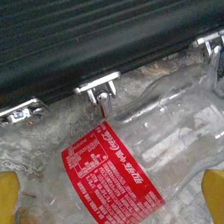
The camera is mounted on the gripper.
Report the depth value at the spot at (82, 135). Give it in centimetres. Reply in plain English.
Along the camera's viewing axis, the spot at (82, 135) is 14.5 centimetres out.
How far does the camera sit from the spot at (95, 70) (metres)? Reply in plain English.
Measured from the camera, the spot at (95, 70) is 0.101 metres away.
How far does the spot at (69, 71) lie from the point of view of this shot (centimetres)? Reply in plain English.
In this image, the depth of the spot at (69, 71) is roughly 9.0 centimetres.
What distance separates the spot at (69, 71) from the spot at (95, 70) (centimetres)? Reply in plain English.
Straight-line distance, the spot at (69, 71) to the spot at (95, 70): 1.6 centimetres.
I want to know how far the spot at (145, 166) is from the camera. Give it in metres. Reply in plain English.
Measured from the camera, the spot at (145, 166) is 0.088 metres away.
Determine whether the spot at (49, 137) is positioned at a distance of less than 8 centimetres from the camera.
No.
